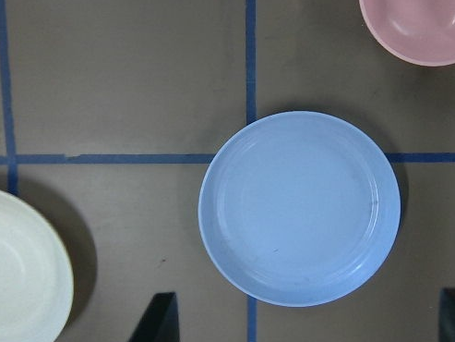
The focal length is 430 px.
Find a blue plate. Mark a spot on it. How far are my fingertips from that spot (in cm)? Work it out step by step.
Where the fingertips would meet: at (305, 298), depth: about 16.0 cm
Blue plate: at (300, 200), depth: about 44.7 cm
Ahead = object depth - fingertip depth = 44.7 - 16.0 = 28.7 cm
Right of the fingertips: about 1.6 cm
Down from the fingertips: about 0.0 cm
Distance = sqrt(ahead^2 + right^2 + down^2) = sqrt(28.7^2 + 1.6^2 + 0.0^2) = 28.7 cm
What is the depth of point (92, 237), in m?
0.452
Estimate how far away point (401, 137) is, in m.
0.442
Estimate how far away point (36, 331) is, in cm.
45.5
